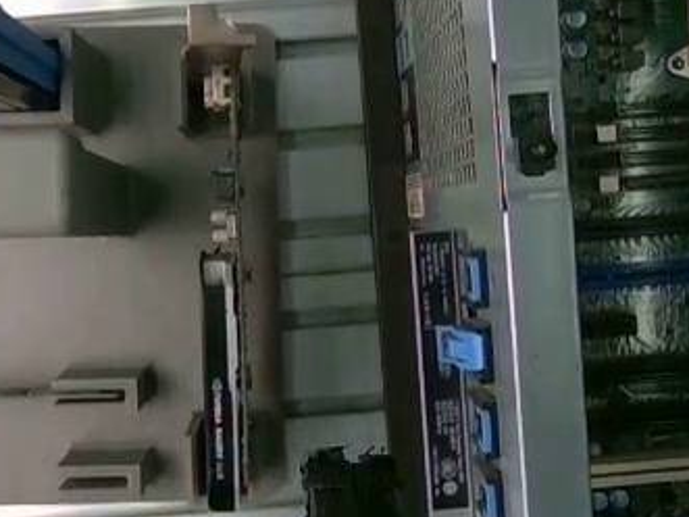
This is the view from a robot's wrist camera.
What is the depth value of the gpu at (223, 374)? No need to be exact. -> 28 cm
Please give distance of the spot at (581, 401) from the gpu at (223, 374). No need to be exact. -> 13 cm
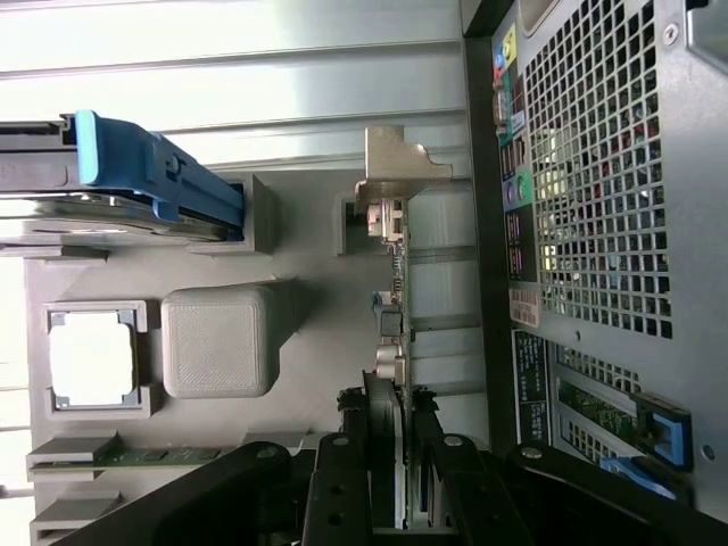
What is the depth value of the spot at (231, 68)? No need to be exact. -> 25 cm
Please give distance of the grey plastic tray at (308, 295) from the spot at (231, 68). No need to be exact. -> 14 cm
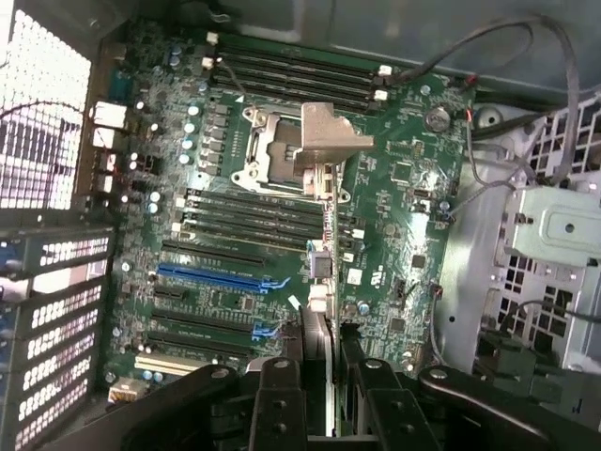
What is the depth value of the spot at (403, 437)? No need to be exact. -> 7 cm
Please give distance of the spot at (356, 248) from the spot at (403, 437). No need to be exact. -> 23 cm
